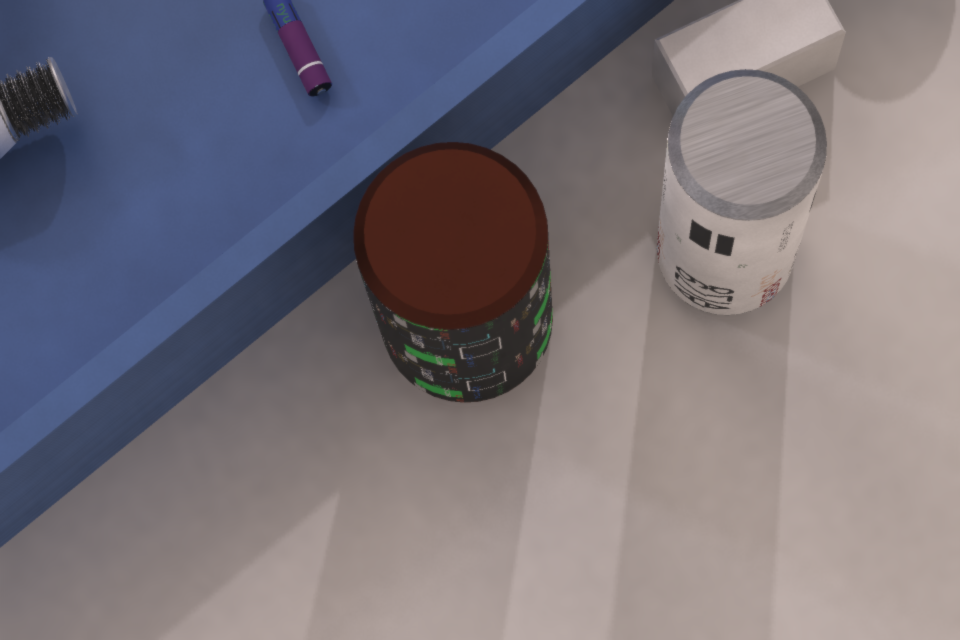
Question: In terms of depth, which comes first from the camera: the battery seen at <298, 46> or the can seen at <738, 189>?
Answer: The can

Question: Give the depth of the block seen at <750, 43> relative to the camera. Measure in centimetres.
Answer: Approx. 89.7 centimeters

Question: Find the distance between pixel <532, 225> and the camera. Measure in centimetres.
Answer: Approx. 80.0 centimeters

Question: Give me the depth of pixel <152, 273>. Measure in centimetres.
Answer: Approx. 92.6 centimeters

